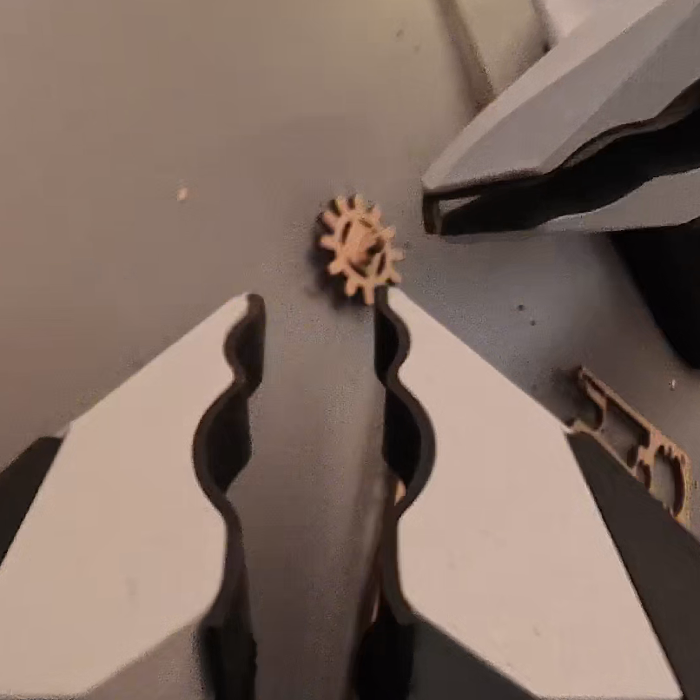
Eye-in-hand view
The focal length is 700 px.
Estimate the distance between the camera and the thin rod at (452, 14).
244 mm.
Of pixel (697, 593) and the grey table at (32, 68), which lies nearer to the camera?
Pixel (697, 593).
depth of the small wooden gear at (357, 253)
182 mm.
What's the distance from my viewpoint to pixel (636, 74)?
145 mm.
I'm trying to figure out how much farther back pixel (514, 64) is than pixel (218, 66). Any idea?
104 mm.
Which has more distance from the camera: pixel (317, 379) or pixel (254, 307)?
Pixel (317, 379).
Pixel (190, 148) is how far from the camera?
158 mm.
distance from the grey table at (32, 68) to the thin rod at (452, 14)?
159 mm.
